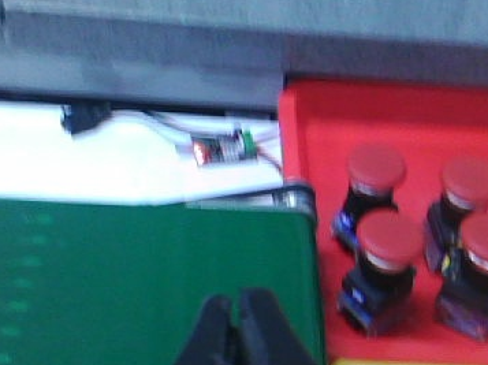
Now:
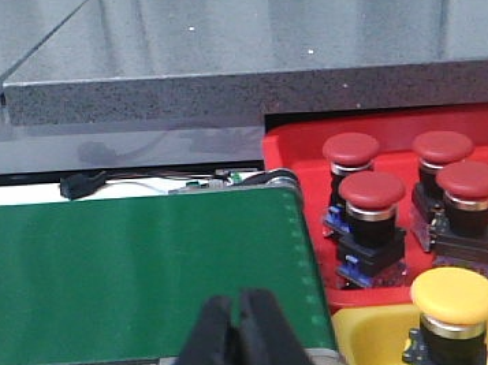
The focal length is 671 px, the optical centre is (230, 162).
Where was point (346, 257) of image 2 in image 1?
[351, 290]
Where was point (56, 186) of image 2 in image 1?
[58, 114]
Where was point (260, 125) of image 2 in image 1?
[279, 75]
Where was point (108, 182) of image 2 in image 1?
[113, 113]
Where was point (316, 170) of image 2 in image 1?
[331, 133]
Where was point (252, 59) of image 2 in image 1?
[282, 3]
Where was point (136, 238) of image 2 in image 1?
[143, 268]
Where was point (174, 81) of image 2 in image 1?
[193, 26]
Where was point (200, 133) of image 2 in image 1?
[214, 75]
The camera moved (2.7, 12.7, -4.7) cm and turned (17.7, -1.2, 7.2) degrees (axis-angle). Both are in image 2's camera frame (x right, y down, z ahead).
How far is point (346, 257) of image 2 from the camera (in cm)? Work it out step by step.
In image 1: (351, 290)
Lens distortion: small
With the camera's turn undone = (351, 290) rotated by (-17.7, 1.2, -7.2) degrees = (411, 507)
Shift in y = 507 - 257 = 250 px
Pixels from centre = 507 - 162 = 345 px
Depth = (focal length × move down - pixels from centre × move ahead) / shift = (671 × 12.7 - 345 × (-4.7)) / 250 = (8521.7 - (-1621.5)) / 250 = 10143.2 / 250 = 40.6 cm
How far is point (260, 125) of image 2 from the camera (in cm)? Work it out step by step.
In image 1: (279, 75)
Lens distortion: small
With the camera's turn undone = (279, 75) rotated by (-17.7, 1.2, -7.2) degrees = (295, 277)
Shift in y = 277 - 125 = 152 px
Pixels from centre = 277 - 162 = 115 px
Depth = (focal length × move down - pixels from centre × move ahead) / shift = (671 × 12.7 - 115 × (-4.7)) / 152 = (8521.7 - (-540.5)) / 152 = 9062.2 / 152 = 59.6 cm
